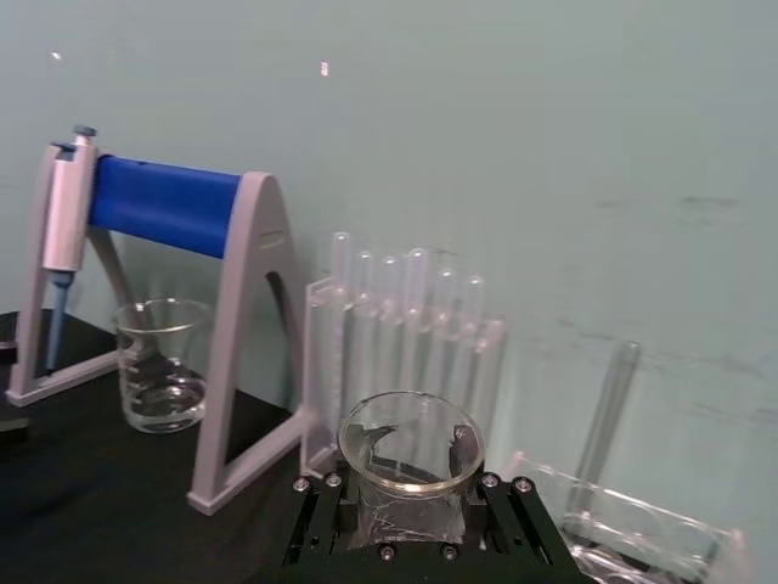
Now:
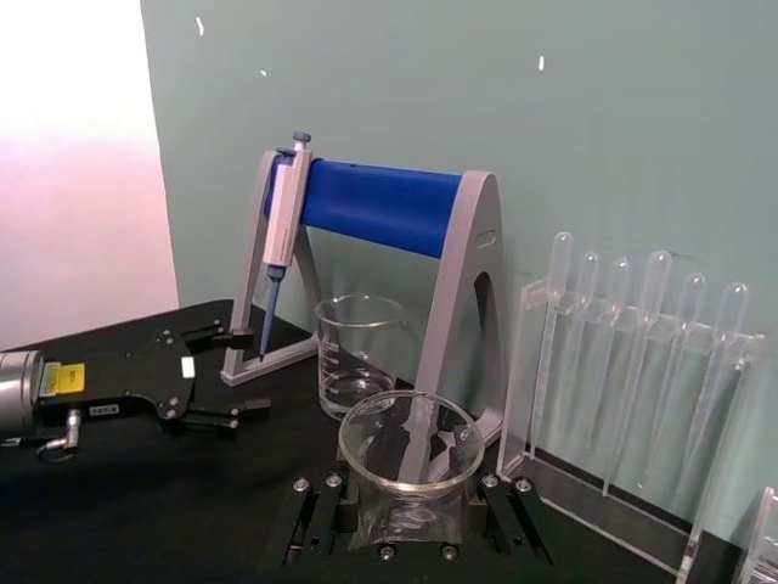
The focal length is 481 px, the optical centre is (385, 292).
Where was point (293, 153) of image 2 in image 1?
[73, 148]
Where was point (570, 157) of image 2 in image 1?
[354, 161]
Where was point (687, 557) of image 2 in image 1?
hidden
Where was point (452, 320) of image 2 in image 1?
[237, 320]
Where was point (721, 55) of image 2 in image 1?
[461, 76]
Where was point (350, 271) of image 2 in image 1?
[164, 275]
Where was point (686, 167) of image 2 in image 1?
[443, 173]
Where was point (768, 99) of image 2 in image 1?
[496, 117]
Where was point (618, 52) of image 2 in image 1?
[385, 66]
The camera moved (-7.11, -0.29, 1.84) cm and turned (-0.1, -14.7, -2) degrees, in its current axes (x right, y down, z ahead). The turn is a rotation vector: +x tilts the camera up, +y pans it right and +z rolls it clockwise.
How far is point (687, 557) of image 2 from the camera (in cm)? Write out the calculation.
In image 1: hidden, so can't triangulate
Estimated depth ≈ 34.2 cm
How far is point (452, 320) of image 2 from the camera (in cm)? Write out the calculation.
In image 1: (237, 320)
Lens distortion: small
Without the rotation = (237, 320) rotated by (0.1, 14.7, 2) degrees = (364, 315)
Parallax in x = 364 - 452 = -88 px
Pixels from centre = 364 - 385 = -21 px
Depth = (focal length × move right - pixels from centre × move ahead) / parallax = (481 × (-7.11) - (-21) × 1.84) / (-88) = (-3419.91 - (-38.64)) / (-88) = -3381.27 / (-88) = 38.4 cm
